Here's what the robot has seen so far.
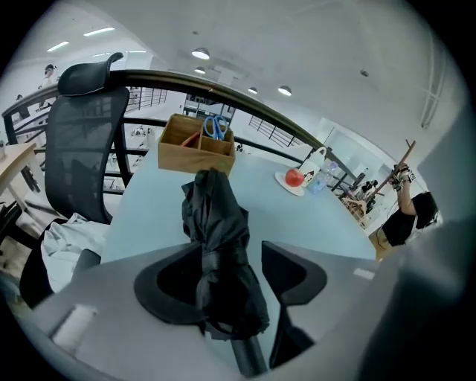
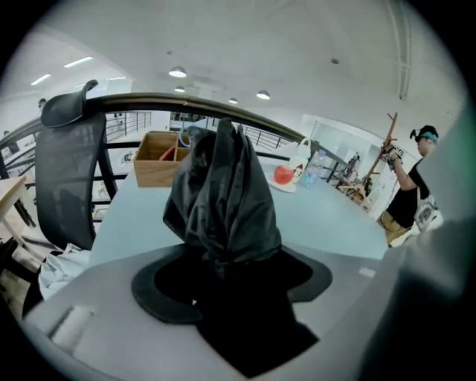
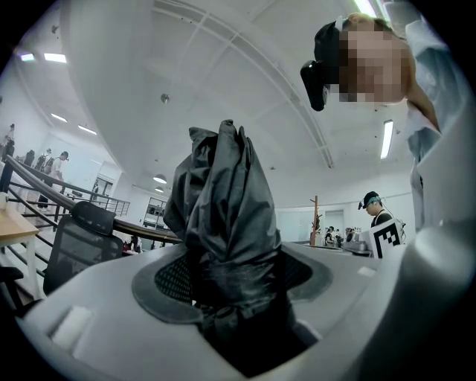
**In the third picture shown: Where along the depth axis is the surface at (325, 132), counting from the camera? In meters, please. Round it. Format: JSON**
{"estimate_m": 2.1}

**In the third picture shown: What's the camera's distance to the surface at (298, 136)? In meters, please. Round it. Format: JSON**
{"estimate_m": 2.6}

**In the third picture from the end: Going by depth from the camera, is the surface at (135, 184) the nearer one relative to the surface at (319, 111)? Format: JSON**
{"estimate": true}

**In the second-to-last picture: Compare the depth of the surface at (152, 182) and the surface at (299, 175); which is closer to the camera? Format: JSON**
{"estimate": "surface at (152, 182)"}

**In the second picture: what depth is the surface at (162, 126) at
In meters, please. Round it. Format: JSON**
{"estimate_m": 5.6}

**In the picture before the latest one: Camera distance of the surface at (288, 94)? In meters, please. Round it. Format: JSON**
{"estimate_m": 3.3}

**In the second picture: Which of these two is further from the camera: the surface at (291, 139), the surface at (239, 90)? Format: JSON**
{"estimate": "surface at (239, 90)"}

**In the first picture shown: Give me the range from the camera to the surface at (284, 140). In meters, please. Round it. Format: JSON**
{"estimate_m": 4.7}

